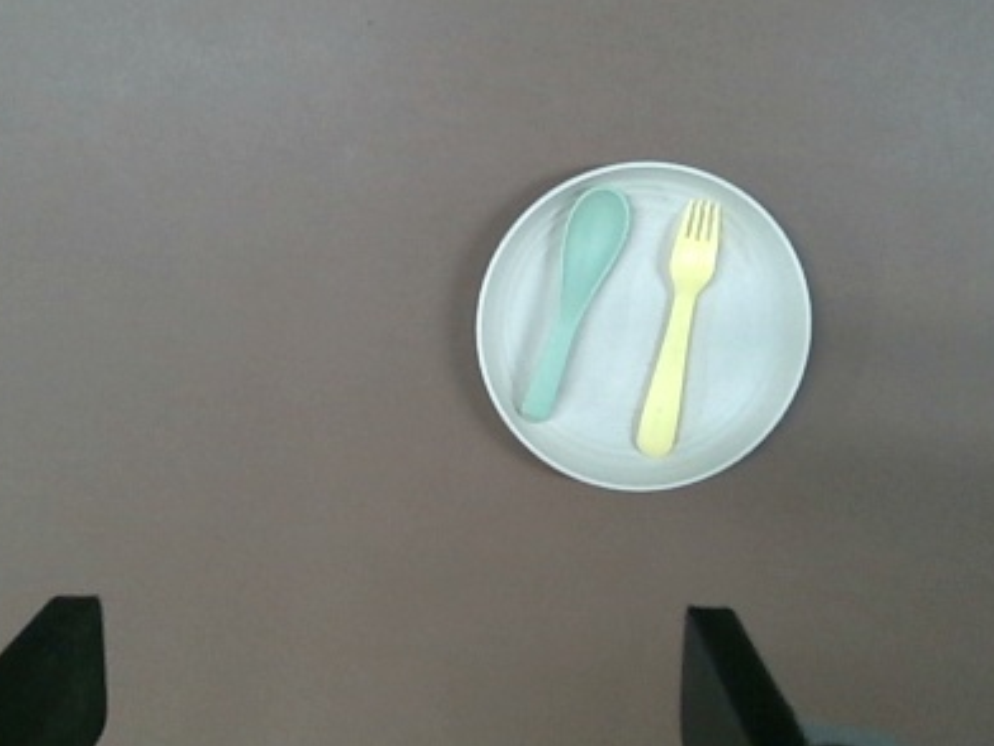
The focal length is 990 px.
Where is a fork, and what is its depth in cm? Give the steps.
Pixel: (693, 255)
Endpoints: (656, 456), (704, 202)
Span in pixels = sqrt((704 - 656)**2 + (456 - 202)**2) = 258 px
Actual span ~ 15.9 cm
Distance from the camera = focal length * actual span / span in pixels = 990 * 15.9 / 258 = 61.0 cm
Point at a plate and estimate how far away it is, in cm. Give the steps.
Pixel: (749, 336)
Endpoints: (477, 327), (810, 327)
Span in pixels = 810 - 477 = 333 px
Actual span ~ 20.1 cm
Distance from the camera = focal length * actual span / span in pixels = 990 * 20.1 / 333 = 59.8 cm
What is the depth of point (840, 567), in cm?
62.3
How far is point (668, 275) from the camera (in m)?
0.603
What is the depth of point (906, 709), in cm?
63.2
